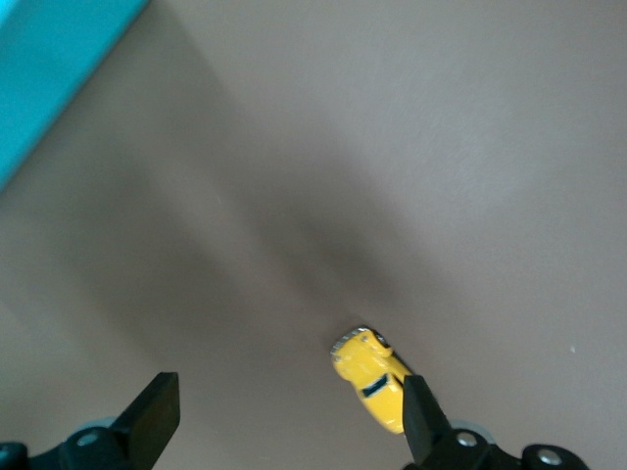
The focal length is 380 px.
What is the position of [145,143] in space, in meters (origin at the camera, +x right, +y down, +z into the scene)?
(-0.151, -0.085, 0.334)

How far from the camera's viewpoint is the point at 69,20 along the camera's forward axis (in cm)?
27.5

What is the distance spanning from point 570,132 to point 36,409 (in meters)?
0.585

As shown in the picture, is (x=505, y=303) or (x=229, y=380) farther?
(x=229, y=380)

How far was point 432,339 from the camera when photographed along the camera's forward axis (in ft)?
1.064

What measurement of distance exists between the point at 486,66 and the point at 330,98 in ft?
0.382

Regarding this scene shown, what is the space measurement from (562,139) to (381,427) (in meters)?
0.285

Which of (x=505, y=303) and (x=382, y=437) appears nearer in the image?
(x=505, y=303)

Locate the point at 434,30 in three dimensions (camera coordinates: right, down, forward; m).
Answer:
(0.087, -0.153, 0.277)

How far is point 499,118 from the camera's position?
281 millimetres

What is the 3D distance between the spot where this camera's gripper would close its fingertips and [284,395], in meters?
0.216

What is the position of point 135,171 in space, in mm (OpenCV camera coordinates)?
(-163, -61, 341)

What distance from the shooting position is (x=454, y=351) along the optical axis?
32.3 cm

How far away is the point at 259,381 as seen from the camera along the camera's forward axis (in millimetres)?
363

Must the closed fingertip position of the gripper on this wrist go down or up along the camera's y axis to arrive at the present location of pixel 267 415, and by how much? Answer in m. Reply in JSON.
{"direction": "down", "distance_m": 0.110}

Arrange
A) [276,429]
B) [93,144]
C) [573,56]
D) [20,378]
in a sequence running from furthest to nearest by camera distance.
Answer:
1. [20,378]
2. [276,429]
3. [93,144]
4. [573,56]

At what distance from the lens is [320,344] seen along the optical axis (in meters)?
0.344

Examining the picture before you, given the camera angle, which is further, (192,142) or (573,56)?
(192,142)

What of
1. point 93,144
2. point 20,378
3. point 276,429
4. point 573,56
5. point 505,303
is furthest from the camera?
point 20,378

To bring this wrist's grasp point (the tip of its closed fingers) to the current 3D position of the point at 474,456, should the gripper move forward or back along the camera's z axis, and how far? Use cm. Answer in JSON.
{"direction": "back", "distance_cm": 6.8}

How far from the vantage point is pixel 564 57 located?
266 millimetres

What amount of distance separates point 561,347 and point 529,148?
0.163 meters

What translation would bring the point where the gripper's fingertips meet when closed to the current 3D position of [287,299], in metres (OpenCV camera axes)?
(-0.016, -0.009, 0.176)

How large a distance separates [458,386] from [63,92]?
1.414 feet

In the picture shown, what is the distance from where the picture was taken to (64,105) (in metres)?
0.340

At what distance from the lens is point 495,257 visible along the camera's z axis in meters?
0.301

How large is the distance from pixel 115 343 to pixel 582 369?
0.429 metres
